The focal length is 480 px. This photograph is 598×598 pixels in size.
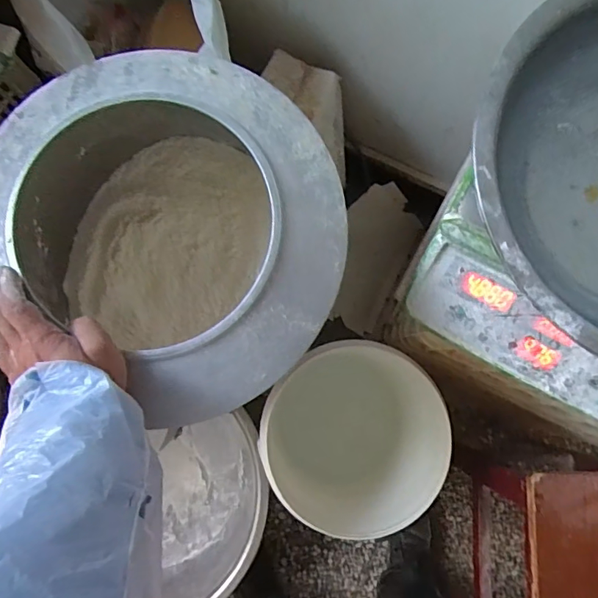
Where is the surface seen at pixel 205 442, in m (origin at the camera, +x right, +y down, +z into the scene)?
(-0.219, 0.336, 1.115)

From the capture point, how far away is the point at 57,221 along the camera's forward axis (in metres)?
0.61

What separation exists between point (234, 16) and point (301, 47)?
0.393ft

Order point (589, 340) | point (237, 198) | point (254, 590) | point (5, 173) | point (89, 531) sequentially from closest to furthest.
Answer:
point (89, 531) < point (589, 340) < point (5, 173) < point (237, 198) < point (254, 590)

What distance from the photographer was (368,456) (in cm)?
103.0

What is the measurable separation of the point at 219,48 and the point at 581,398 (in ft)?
1.97

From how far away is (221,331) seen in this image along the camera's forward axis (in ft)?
1.34

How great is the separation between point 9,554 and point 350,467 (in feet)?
2.83

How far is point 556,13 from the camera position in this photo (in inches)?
15.25

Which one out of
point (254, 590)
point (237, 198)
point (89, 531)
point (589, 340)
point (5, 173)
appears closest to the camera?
point (89, 531)

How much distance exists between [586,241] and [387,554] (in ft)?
2.99

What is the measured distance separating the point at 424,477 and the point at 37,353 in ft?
2.05

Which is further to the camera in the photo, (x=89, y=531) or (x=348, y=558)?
(x=348, y=558)

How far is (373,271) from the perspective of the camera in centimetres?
114.4

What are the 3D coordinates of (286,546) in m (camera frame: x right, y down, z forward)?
(-0.029, 0.564, 1.085)

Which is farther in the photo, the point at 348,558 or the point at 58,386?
the point at 348,558

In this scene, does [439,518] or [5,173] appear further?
[439,518]

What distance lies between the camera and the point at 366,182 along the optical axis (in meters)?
1.06

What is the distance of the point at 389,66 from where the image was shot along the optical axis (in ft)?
2.54

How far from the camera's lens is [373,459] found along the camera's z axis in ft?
3.37

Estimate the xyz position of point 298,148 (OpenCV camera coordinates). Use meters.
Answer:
(-0.001, -0.141, 0.448)

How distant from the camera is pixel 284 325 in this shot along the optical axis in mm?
426

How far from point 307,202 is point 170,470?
2.940ft
